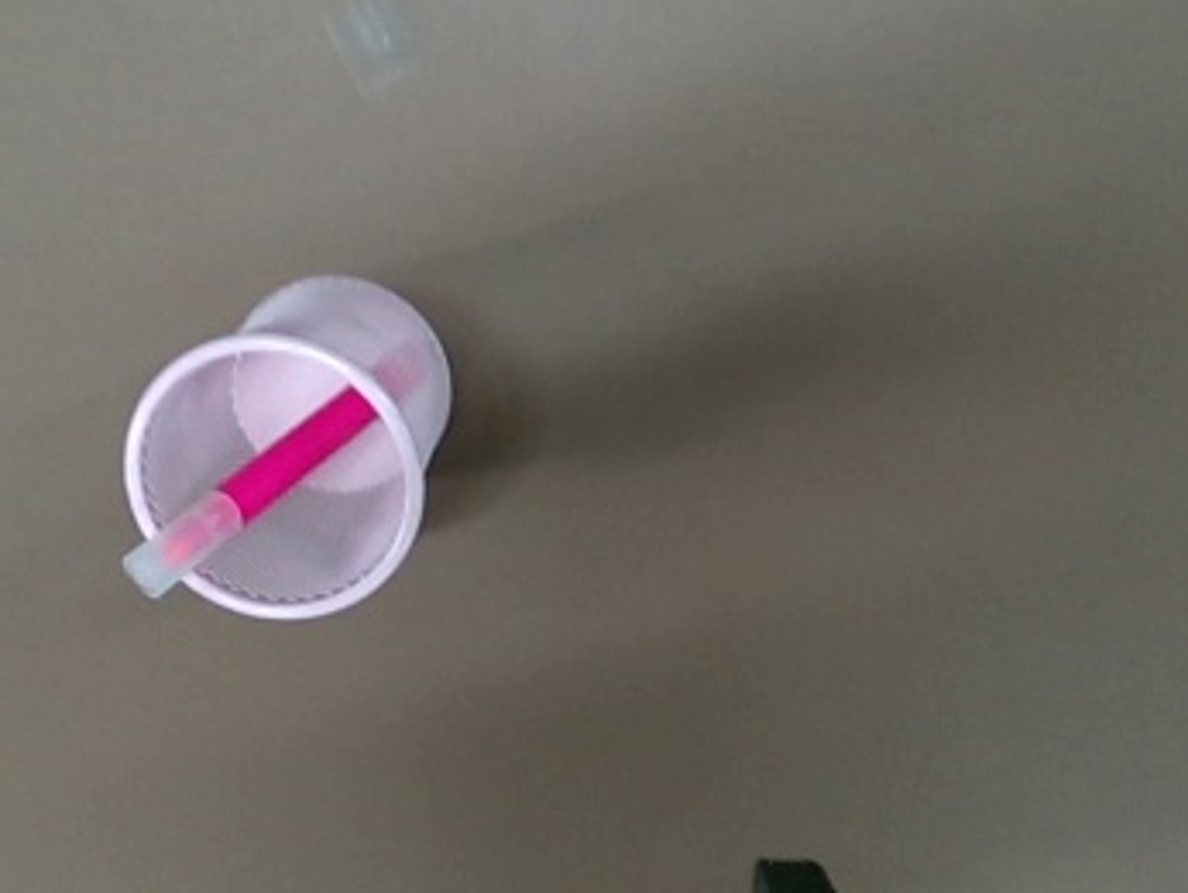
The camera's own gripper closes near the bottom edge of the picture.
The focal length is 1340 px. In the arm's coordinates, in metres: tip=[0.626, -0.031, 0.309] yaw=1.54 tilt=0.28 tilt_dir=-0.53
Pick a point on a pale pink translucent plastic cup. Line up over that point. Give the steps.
Pale pink translucent plastic cup: at (276, 475)
Spot straight below the gripper: (540, 271)
Offset right in the picture ≈ -0.074 m
Offset up in the picture ≈ -0.043 m
Picture right, in the arm's axes = (cos(yaw), sin(yaw)) = (cos(1.54), sin(1.54)) = (0.031, 1.000)
Picture up, in the arm's axes = (-sin(yaw), cos(yaw)) = (-1.000, 0.031)
Move = offset right × picture right + offset up × picture up = -0.074 × (0.031, 1.000) + (-0.043) × (-1.000, 0.031) = (0.041, -0.075) m
New position = tip + move = (0.626, -0.031) + (0.041, -0.075) = (0.667, -0.106) m
Length of the move = √(0.041² + (-0.075)²) = 0.085 m
Already lined up (within 0.02 m)? 0.085 ≥ 0.02, so no
